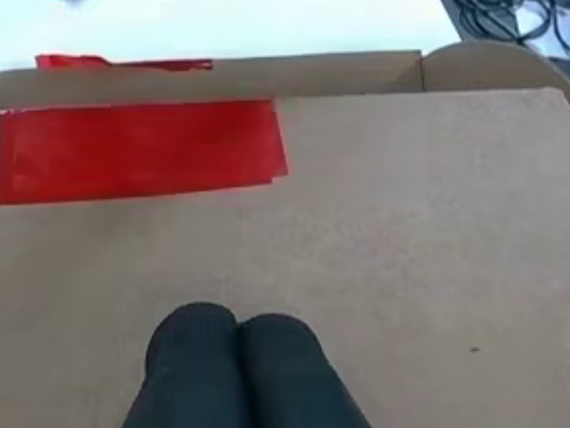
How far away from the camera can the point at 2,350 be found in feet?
0.36

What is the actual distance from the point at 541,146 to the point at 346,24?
0.390ft

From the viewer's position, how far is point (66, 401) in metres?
0.11

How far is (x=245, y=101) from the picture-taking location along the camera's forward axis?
0.15 m

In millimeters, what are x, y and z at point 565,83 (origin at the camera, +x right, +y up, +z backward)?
(59, 27, -179)

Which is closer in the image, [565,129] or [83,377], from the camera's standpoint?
[83,377]

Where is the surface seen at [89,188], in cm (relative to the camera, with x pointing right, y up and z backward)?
(-3.5, 0.5, -13.6)

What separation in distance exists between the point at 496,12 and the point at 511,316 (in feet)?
4.54

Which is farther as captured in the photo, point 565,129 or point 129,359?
point 565,129

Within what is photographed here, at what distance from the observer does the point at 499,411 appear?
11.4 centimetres

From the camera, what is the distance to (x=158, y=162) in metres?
0.14

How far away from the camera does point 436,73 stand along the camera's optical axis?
0.19 metres

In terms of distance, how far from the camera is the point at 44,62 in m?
0.22

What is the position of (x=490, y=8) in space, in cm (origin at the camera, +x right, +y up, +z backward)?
(34.2, 34.5, -142.8)

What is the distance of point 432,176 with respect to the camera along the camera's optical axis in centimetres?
14.4

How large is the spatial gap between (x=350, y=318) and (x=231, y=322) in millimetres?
20

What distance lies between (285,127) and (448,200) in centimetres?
3.2

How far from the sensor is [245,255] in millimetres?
130

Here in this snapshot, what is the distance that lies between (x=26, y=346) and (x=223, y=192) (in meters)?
0.04

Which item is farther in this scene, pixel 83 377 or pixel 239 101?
pixel 239 101
